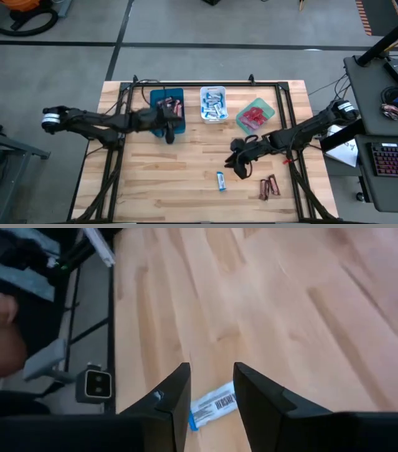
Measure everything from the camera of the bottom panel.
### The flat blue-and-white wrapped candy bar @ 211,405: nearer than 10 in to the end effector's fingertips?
Yes

